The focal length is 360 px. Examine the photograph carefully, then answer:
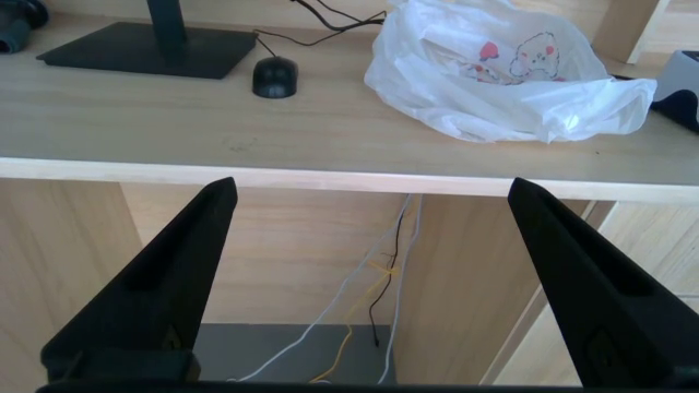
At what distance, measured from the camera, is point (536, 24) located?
1.631ft

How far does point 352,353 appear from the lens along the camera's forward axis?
1.185 meters

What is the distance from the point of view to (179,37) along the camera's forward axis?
1.762ft

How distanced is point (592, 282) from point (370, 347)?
1.202 meters

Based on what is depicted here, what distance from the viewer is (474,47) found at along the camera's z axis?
548mm

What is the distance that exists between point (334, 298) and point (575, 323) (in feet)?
3.693

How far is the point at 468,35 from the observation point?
545mm

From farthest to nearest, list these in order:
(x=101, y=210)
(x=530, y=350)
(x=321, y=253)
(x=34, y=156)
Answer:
(x=321, y=253)
(x=101, y=210)
(x=530, y=350)
(x=34, y=156)

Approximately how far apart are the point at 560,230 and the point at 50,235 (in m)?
0.860

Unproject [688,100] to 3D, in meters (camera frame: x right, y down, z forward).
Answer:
(0.419, -0.131, 0.432)

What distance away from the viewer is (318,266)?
3.582 ft

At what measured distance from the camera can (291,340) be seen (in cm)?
120.3

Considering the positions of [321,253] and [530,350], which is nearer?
[530,350]

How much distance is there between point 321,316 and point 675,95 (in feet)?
3.492

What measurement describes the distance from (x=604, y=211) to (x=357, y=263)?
2.596ft

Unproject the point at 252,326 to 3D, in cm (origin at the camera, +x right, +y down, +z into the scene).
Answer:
(-32.1, 41.2, 123.0)

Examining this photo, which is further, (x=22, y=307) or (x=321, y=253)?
(x=321, y=253)

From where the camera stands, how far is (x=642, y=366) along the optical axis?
7.1 centimetres

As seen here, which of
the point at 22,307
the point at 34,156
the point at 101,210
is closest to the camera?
the point at 34,156

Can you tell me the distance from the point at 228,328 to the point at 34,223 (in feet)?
2.340

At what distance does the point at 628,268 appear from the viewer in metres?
0.086

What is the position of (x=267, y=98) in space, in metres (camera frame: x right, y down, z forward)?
(-0.093, -0.128, 0.420)

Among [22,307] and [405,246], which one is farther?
[405,246]
